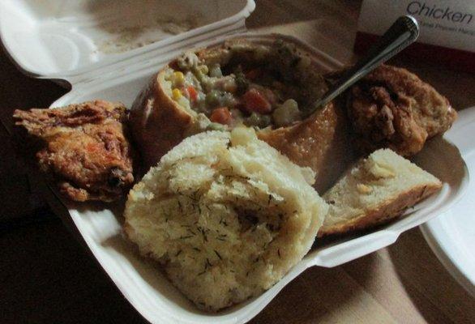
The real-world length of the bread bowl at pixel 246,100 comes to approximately 13 centimeters.
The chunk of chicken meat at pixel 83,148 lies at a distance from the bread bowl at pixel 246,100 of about 11 centimeters.
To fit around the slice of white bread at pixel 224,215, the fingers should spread 11 centimeters.
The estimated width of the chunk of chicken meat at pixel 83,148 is 8 centimeters.
